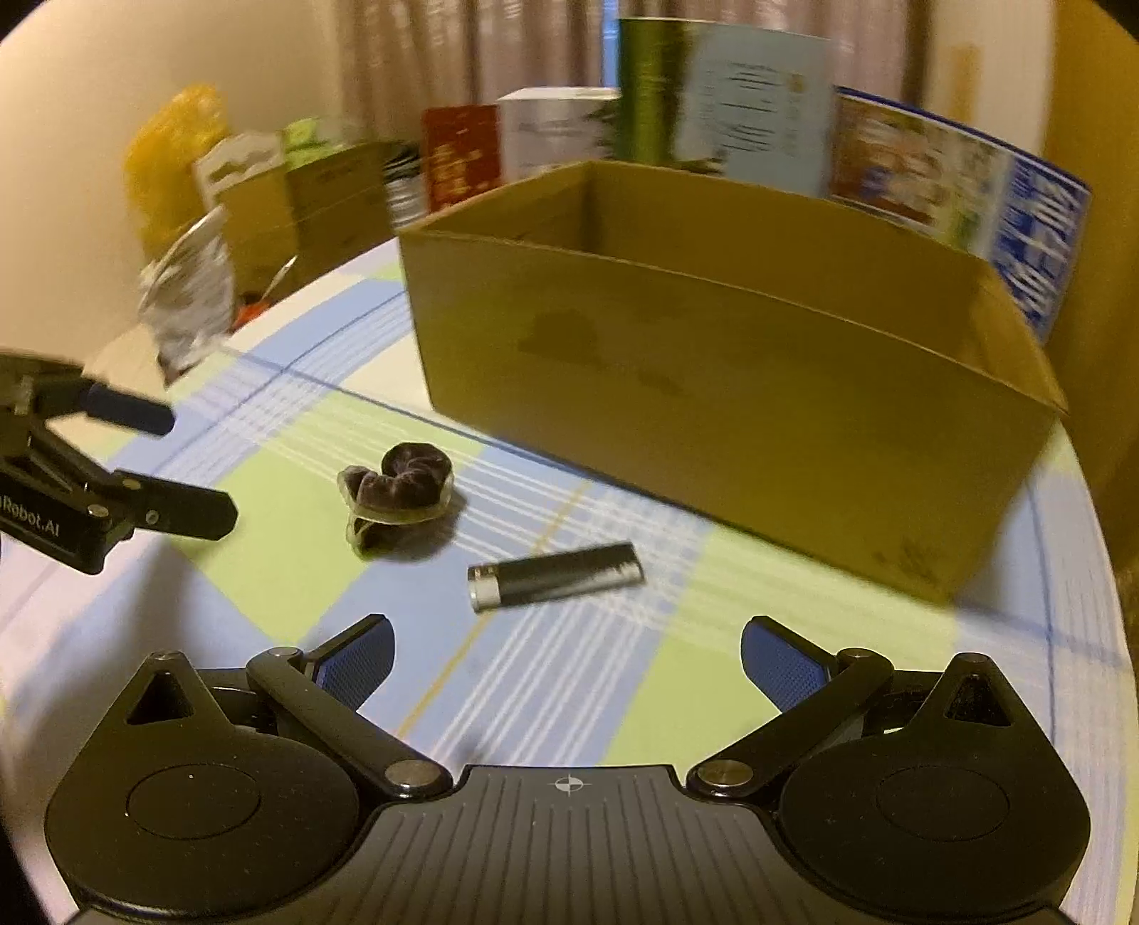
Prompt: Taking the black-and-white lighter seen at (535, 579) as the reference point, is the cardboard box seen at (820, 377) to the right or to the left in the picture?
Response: right

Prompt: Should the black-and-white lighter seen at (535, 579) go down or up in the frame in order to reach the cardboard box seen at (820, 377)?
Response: up

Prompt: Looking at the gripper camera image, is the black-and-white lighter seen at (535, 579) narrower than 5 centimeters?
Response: yep

